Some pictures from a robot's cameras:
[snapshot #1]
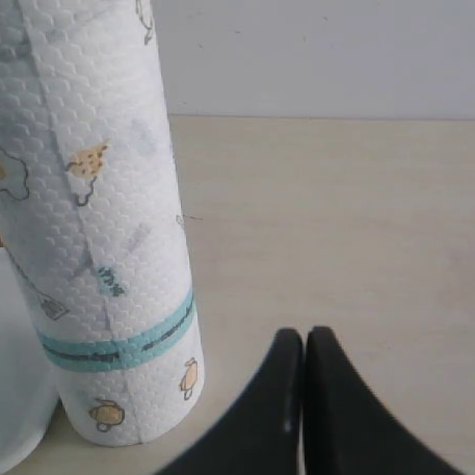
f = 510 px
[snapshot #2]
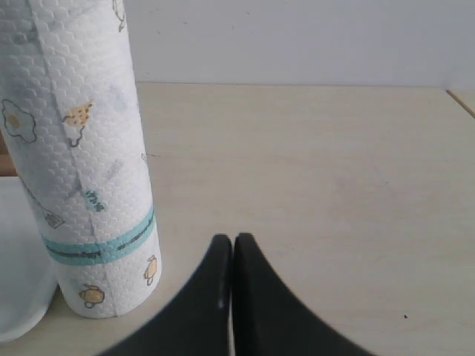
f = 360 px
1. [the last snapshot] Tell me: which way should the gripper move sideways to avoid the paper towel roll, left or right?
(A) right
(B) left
A
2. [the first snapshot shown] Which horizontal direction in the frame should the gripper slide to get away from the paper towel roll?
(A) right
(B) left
A
